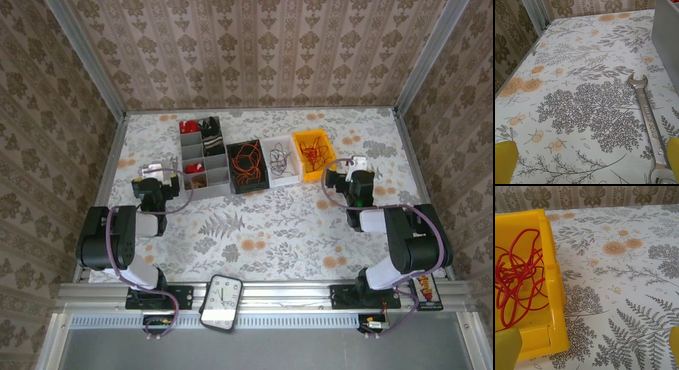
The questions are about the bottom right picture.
Is the yellow bin near (553, 285) still farther away than 0.03 m along the line the tool tip is pointing?
[1] Yes
[2] No
1
how far to strafe and how far to raise or lower to aim at the yellow bin near (553, 285)
[1] 0.035 m to the right and 0.014 m up
[2] 0.035 m to the left and 0.014 m up
2
